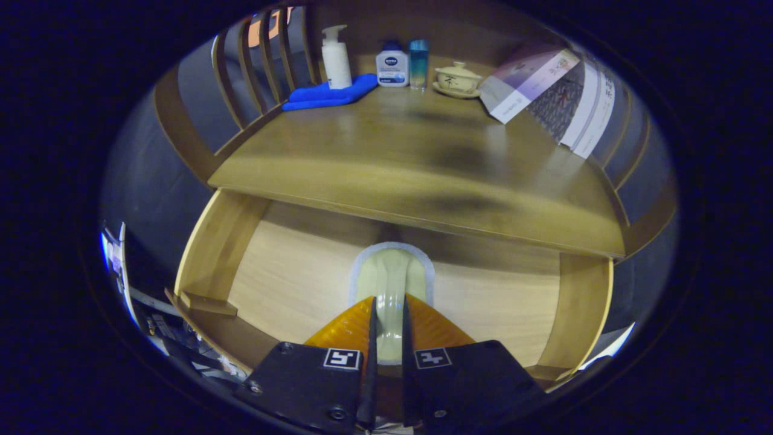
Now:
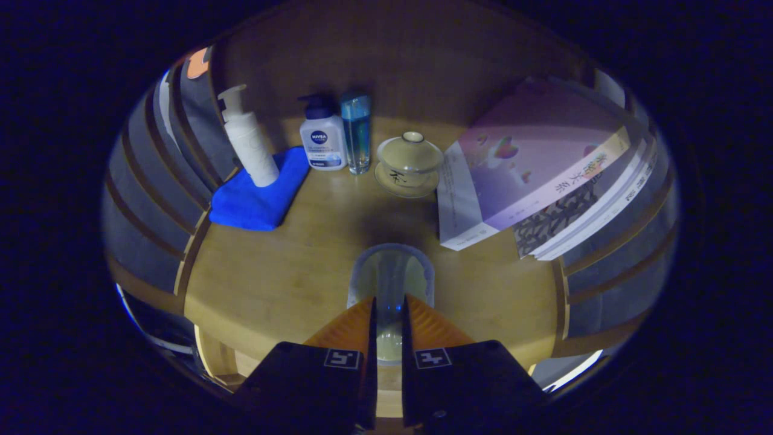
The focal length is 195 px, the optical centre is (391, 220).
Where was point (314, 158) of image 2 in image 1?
[383, 76]
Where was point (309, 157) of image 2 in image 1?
[379, 76]
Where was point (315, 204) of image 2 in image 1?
[385, 97]
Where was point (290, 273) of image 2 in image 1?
[362, 122]
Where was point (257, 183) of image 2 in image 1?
[333, 87]
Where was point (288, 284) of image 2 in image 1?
[359, 127]
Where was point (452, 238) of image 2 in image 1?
[496, 107]
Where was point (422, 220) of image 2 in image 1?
[471, 107]
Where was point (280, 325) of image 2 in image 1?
[339, 151]
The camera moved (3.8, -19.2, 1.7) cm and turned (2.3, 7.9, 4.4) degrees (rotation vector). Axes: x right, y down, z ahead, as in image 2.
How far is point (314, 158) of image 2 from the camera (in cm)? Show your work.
Match in image 1: (383, 76)
Lens distortion: too large to triangulate
Depth ≈ 25.6 cm
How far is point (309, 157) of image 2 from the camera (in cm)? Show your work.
Match in image 1: (379, 76)
Lens distortion: too large to triangulate
Depth ≈ 25.6 cm
